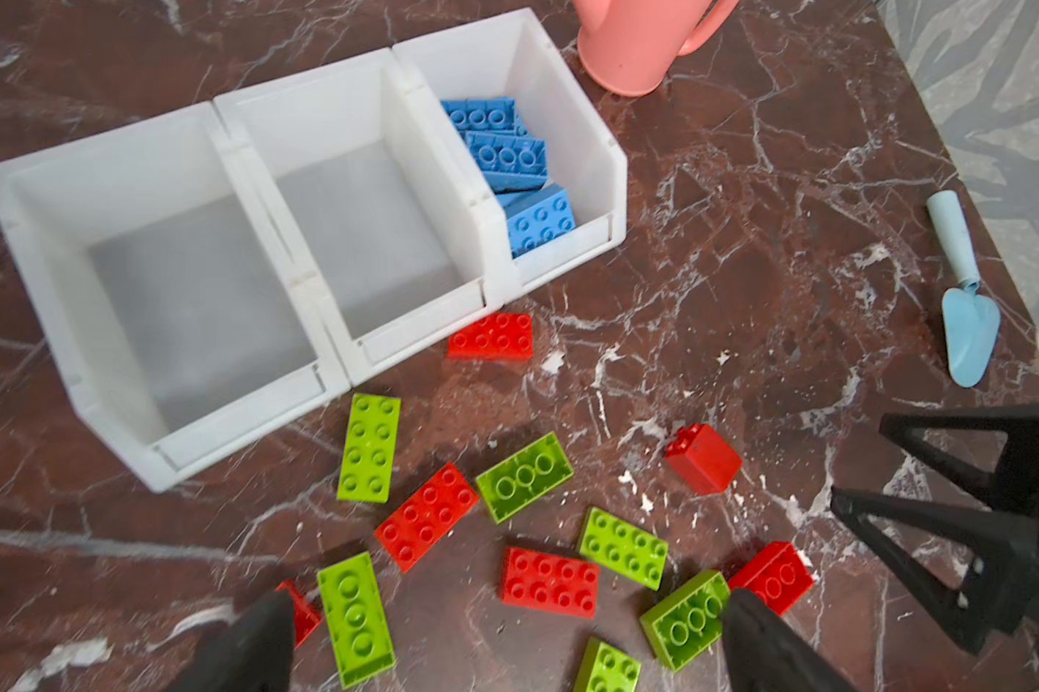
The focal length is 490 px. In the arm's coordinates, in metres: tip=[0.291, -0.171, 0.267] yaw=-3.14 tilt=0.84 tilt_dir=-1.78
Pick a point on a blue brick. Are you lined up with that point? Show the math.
Blue brick: at (537, 215)
Spot straight below the gripper: (416, 560)
Error right in the image ≈ 0.072 m
Error up in the image ≈ 0.221 m
Image right, in the arm's axes = (cos(yaw), sin(yaw)) = (cos(-3.14), sin(-3.14)) = (-1.000, -0.002)
Image up, in the arm's axes = (-sin(yaw), cos(yaw)) = (0.002, -1.000)
Move = error right · image right + error up · image up = 0.072 · (-1.000, -0.002) + 0.221 · (0.002, -1.000) = (-0.072, -0.221) m
New position = tip + move = (0.291, -0.171) + (-0.072, -0.221) = (0.219, -0.392) m
Distance to move = √((-0.072)² + (-0.221)²) = 0.232 m
Lined up (within 0.02 m)? 0.232 ≥ 0.02, so no
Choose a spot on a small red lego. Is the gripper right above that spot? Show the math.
Small red lego: at (698, 453)
Spot straight below the gripper: (416, 560)
Error right in the image ≈ 0.201 m
Error up in the image ≈ 0.066 m
Image right, in the arm's axes = (cos(yaw), sin(yaw)) = (cos(-3.14), sin(-3.14)) = (-1.000, -0.002)
Image up, in the arm's axes = (-sin(yaw), cos(yaw)) = (0.002, -1.000)
Move = error right · image right + error up · image up = 0.201 · (-1.000, -0.002) + 0.066 · (0.002, -1.000) = (-0.201, -0.066) m
New position = tip + move = (0.291, -0.171) + (-0.201, -0.066) = (0.090, -0.237) m
Distance to move = √((-0.201)² + (-0.066)²) = 0.212 m
Lined up (within 0.02 m)? 0.212 ≥ 0.02, so no
